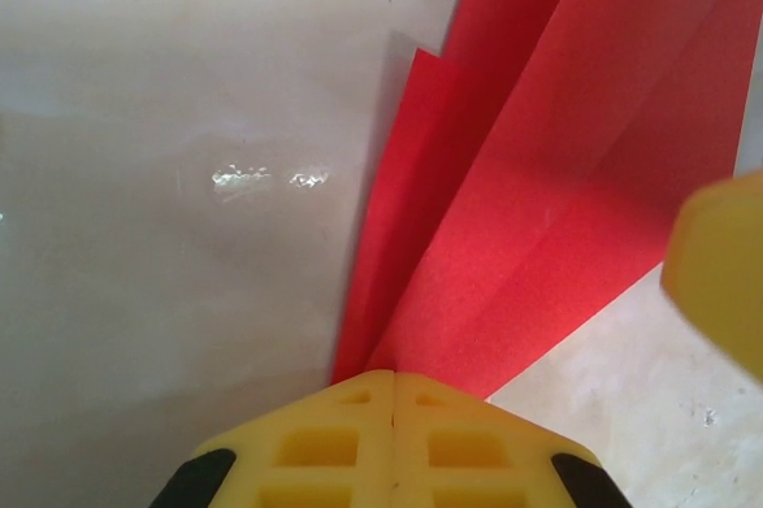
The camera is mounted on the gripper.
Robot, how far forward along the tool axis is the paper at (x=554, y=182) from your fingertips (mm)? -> approx. 31 millimeters
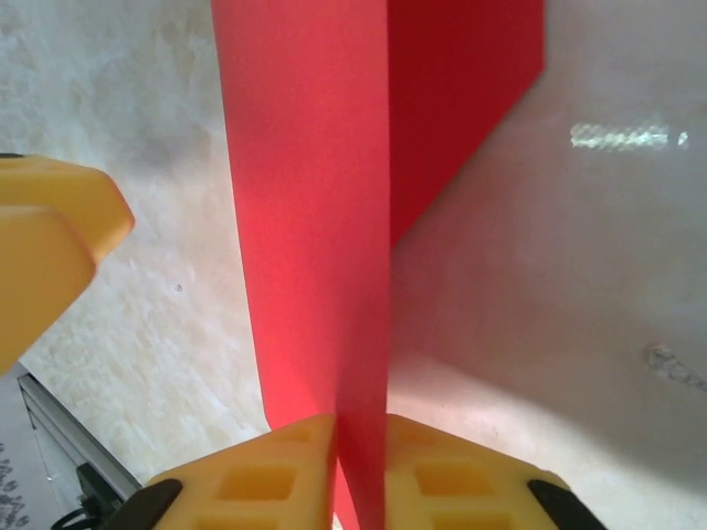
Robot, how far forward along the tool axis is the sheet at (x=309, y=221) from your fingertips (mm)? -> approx. 19 millimeters
